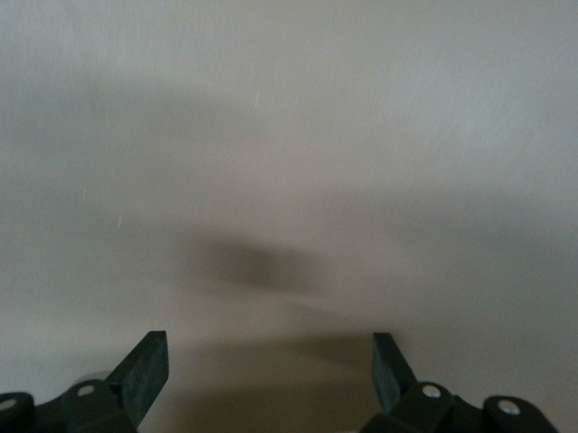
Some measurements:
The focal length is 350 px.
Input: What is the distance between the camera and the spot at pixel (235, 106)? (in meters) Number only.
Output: 0.192
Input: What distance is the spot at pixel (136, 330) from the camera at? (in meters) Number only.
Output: 0.232
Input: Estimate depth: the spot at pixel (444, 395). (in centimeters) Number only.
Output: 10.2
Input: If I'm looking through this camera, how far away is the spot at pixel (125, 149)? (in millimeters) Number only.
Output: 197
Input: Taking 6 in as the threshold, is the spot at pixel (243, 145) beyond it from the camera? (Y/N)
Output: Y.
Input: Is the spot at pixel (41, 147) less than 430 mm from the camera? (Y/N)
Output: Y.
